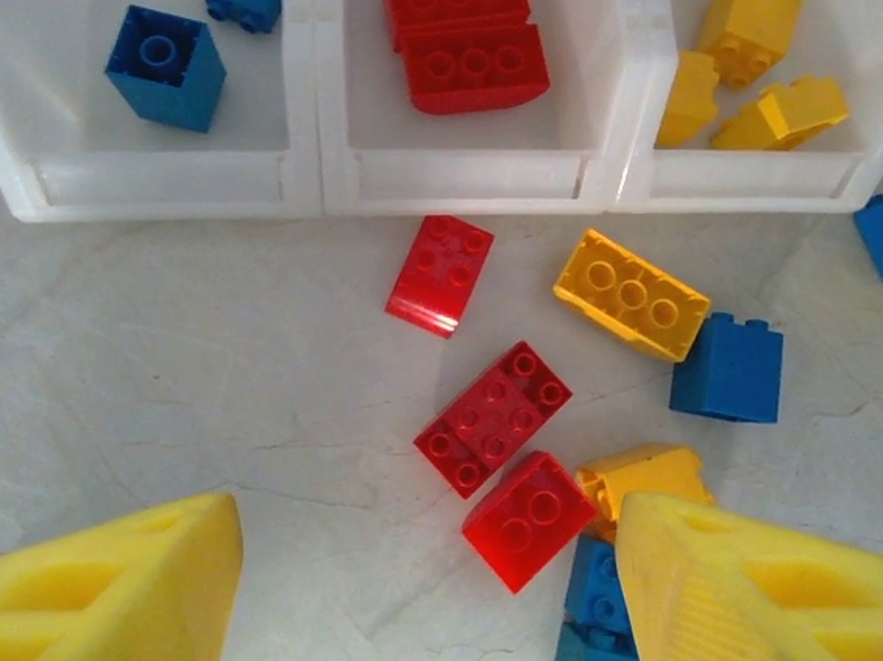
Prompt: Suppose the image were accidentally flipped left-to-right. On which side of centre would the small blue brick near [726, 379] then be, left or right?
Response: Left.

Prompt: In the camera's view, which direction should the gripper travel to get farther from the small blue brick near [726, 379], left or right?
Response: Left.

